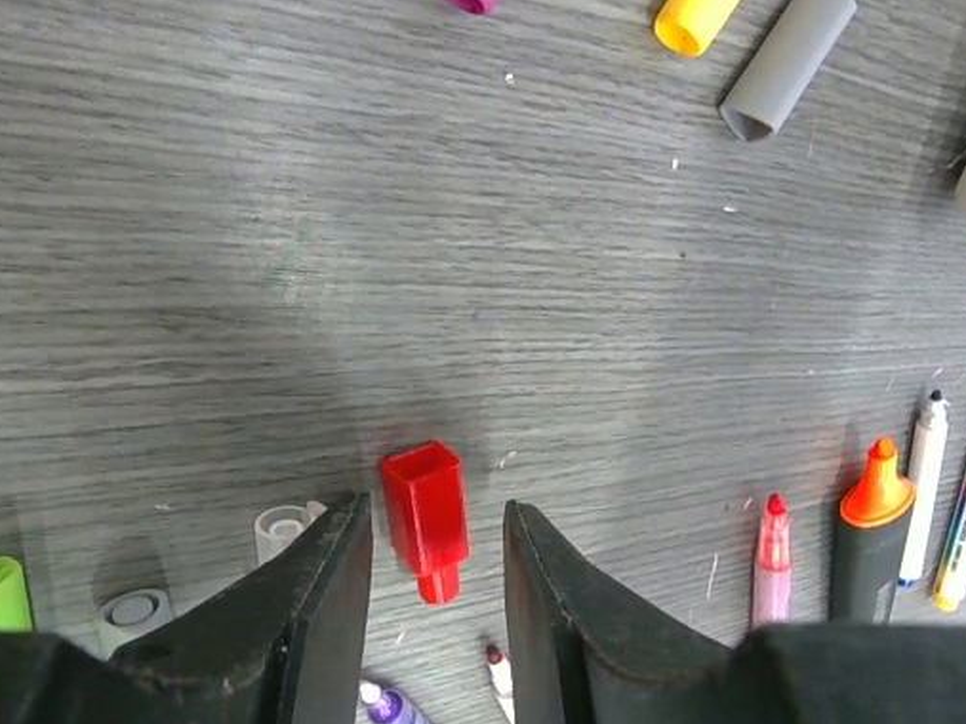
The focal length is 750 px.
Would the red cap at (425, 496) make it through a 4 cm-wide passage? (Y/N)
Y
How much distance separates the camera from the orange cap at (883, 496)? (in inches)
9.1 in
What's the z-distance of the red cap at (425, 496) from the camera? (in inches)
5.7 in
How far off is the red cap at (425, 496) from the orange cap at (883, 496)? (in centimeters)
16.4 cm
